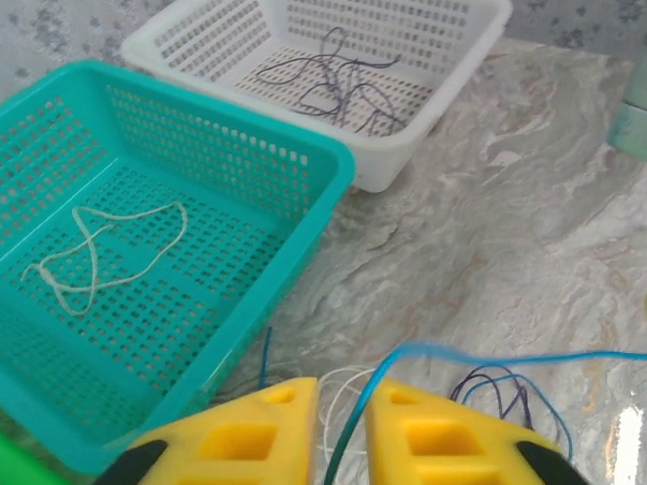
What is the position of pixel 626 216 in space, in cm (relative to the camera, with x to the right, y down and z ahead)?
(28.0, -2.4, 37.8)

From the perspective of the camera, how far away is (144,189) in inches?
18.29

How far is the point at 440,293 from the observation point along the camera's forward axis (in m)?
0.356

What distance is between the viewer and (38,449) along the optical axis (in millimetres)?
320

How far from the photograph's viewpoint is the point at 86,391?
29.1 cm

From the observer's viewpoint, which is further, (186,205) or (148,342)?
(186,205)

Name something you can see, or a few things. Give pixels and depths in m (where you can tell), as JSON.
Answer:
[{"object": "blue strand", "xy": [521, 359]}, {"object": "teal perforated plastic basket", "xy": [233, 119], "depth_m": 0.359}, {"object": "white perforated plastic basket", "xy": [437, 113], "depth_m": 0.334}]

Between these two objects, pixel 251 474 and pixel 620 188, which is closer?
pixel 251 474

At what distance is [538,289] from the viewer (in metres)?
0.348

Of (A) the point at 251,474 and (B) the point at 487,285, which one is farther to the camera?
(B) the point at 487,285

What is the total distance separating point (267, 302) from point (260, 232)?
0.560 ft

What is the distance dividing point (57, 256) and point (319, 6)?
429 mm

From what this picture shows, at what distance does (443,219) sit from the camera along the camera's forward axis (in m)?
0.399

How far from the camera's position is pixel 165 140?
43.4 centimetres

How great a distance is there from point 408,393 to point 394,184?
368 mm

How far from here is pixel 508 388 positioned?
1.002 feet

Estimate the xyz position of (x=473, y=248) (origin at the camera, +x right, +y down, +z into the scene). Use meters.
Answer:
(0.136, 0.005, 0.377)
